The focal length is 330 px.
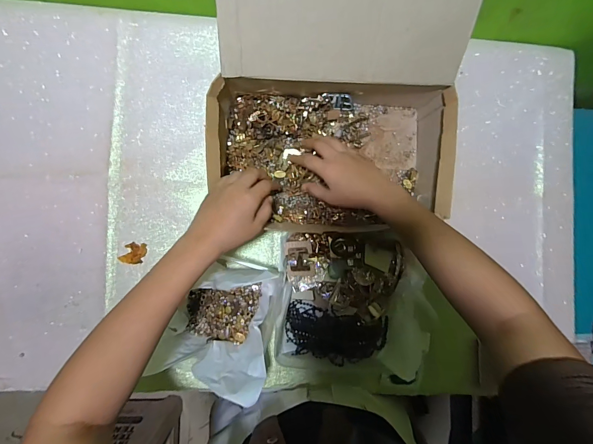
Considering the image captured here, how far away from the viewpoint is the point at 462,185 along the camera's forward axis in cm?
58.5

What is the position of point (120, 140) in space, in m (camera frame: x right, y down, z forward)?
(-0.278, -0.128, 0.516)

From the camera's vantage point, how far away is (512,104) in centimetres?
55.4

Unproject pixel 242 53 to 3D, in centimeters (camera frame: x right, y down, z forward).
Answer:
(-6.9, -21.5, 41.6)

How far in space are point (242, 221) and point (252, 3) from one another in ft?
0.853

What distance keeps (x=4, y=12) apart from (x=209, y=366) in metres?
0.631

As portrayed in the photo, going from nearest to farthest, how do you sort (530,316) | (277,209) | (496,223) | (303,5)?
1. (530,316)
2. (303,5)
3. (277,209)
4. (496,223)

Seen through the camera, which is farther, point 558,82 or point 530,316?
point 558,82

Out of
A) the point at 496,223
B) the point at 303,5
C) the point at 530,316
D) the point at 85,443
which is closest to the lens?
the point at 85,443

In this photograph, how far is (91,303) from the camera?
0.515 metres

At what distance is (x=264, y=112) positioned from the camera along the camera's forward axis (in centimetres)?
51.1

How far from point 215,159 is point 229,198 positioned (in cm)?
7.5

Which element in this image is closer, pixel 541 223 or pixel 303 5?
pixel 303 5

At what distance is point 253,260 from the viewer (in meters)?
0.524

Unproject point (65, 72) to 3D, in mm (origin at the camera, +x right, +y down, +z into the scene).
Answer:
(-367, -239, 519)

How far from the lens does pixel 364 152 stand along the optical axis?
544 millimetres

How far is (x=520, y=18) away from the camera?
516 millimetres

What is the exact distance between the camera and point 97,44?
52.1 centimetres

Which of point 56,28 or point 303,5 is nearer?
point 303,5

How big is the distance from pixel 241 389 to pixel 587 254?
0.766 meters

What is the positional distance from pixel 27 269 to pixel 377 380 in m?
0.579

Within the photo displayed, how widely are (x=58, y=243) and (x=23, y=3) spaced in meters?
0.385

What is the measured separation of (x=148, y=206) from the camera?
20.49 inches
